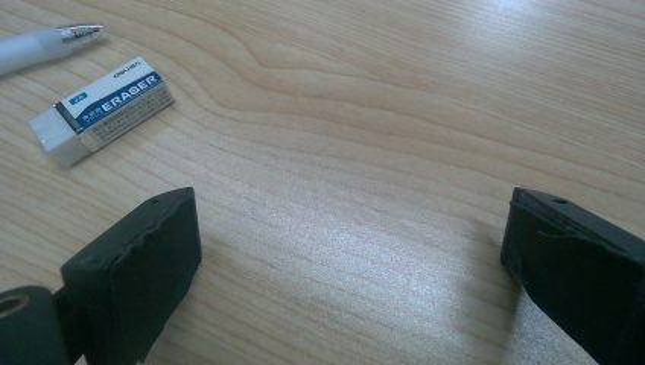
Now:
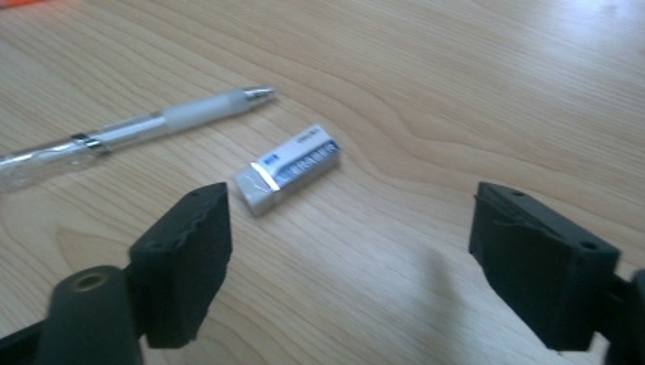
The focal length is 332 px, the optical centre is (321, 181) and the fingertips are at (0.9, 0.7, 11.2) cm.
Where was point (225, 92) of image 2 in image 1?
[33, 30]
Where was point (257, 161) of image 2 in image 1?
[62, 102]
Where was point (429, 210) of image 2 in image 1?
[271, 140]
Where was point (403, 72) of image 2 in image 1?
[256, 4]
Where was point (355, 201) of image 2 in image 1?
[187, 139]
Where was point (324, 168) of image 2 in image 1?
[150, 105]
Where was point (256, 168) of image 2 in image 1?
[58, 109]
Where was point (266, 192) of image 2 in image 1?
[69, 134]
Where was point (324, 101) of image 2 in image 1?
[164, 38]
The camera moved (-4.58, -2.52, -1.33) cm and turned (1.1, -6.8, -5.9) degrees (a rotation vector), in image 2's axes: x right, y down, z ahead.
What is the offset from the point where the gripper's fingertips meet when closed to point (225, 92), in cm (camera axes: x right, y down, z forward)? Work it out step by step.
Match in image 1: (33, 30)
Lens distortion: small
With the camera's turn undone = (33, 30) rotated by (-1.1, 6.8, 5.9) degrees = (112, 26)
Parallax in x = 112 - 225 = -113 px
Pixels from centre = 112 - 321 = -209 px
Depth = (focal length * move right - pixels from centre * move ahead) / parallax = (332 * (-4.58) - (-209) * (-1.33)) / (-113) = (-1520.56 - 277.97) / (-113) = -1798.53 / (-113) = 15.9 cm
Right of the camera = (x - centre x) * depth / focal length = (225 - 321) * 15.9 / 332 = -4.6 cm
Down from the camera = (y - centre y) * depth / focal length = (92 - 181) * 15.9 / 332 = -4.3 cm
Offset = (right, down, depth) - fingertips = (-4.6, -4.3, 15.9) - (0.9, 0.7, 11.2) = (-5.5, -5.0, 4.7) cm
Would the fingertips close on that exact spot? no
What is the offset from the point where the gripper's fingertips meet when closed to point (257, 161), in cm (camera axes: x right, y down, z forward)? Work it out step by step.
Match in image 1: (62, 102)
Lens distortion: small
With the camera's turn undone = (62, 102) rotated by (-1.1, 6.8, 5.9) degrees = (129, 92)
Parallax in x = 129 - 257 = -128 px
Pixels from centre = 129 - 321 = -192 px
Depth = (focal length * move right - pixels from centre * move ahead) / parallax = (332 * (-4.58) - (-192) * (-1.33)) / (-128) = (-1520.56 - 255.36) / (-128) = -1775.92 / (-128) = 13.9 cm
Right of the camera = (x - centre x) * depth / focal length = (257 - 321) * 13.9 / 332 = -2.7 cm
Down from the camera = (y - centre y) * depth / focal length = (161 - 181) * 13.9 / 332 = -0.8 cm
Offset = (right, down, depth) - fingertips = (-2.7, -0.8, 13.9) - (0.9, 0.7, 11.2) = (-3.6, -1.5, 2.7) cm
Would the fingertips close on that exact spot? no
